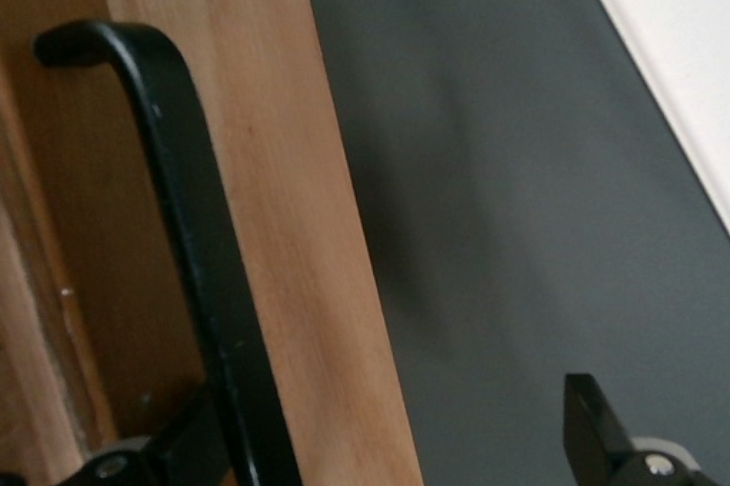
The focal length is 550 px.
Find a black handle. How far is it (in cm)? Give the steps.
Pixel: (149, 66)
Edges: (93, 21), (298, 468)
Size in pixels = √((298 − 93)² + (468 − 21)²) = 492 px
True size ≈ 10.1 cm
Distance from the camera = focal length × true size ÷ size in pixels = 550 × 10.1 ÷ 492 = 11.3 cm
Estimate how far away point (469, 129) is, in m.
0.378
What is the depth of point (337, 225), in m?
0.206
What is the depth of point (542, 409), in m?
0.404
